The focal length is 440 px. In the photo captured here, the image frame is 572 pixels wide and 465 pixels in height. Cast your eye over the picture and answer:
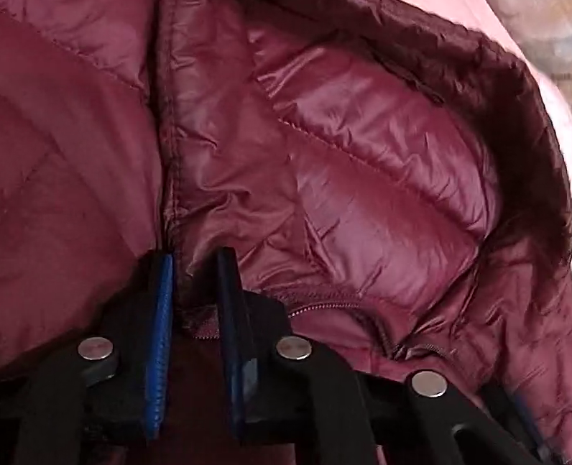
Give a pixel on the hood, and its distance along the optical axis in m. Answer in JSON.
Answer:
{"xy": [336, 129], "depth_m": 0.166}

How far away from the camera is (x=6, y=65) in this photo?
0.274 ft

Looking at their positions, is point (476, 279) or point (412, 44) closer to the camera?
point (412, 44)

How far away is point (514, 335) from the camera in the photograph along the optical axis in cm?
19.0

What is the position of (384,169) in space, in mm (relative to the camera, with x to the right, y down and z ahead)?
(41, -25, 179)

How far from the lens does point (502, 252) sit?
21.1cm

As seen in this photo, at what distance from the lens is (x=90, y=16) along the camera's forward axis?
0.330 feet

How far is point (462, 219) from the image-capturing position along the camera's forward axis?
0.21m

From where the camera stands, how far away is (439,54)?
0.17m

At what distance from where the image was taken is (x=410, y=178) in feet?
0.61

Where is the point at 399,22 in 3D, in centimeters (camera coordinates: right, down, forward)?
(4.6, -7.5, 15.0)

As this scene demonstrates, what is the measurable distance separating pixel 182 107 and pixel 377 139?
0.09 meters

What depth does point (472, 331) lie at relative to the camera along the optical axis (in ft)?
0.61

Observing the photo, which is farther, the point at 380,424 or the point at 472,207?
the point at 472,207

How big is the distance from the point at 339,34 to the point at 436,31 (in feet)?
0.13

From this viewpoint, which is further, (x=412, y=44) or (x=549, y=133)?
(x=549, y=133)

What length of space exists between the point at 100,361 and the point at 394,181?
0.14m

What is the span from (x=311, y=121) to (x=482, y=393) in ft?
0.48
